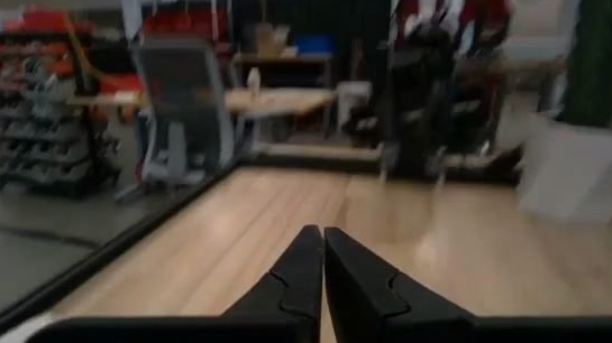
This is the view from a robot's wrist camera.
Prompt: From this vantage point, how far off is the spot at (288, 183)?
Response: 71.2 centimeters

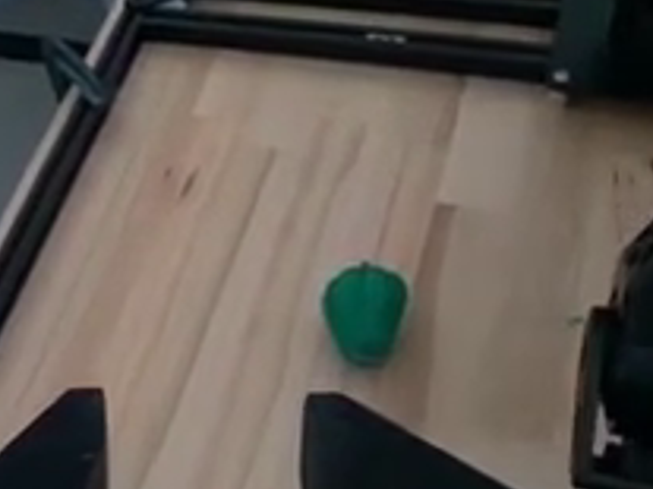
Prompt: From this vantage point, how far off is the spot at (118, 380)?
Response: 62.5 centimeters

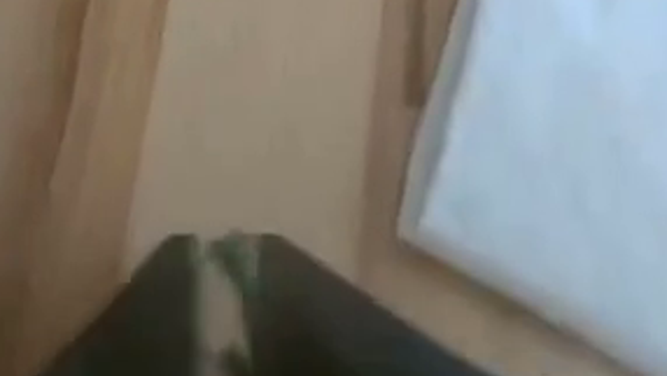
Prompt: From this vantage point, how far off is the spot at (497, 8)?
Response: 15.5 centimeters

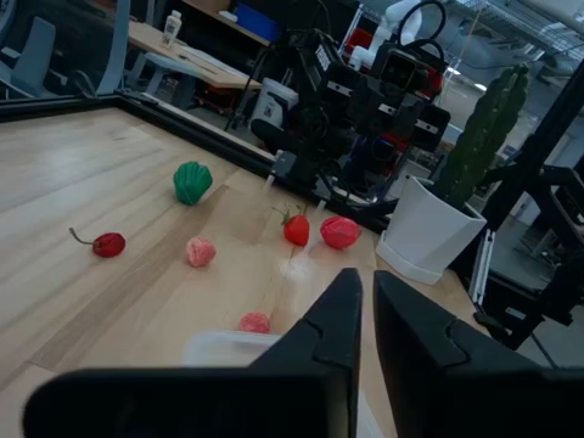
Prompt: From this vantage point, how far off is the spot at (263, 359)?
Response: 6.1 centimeters

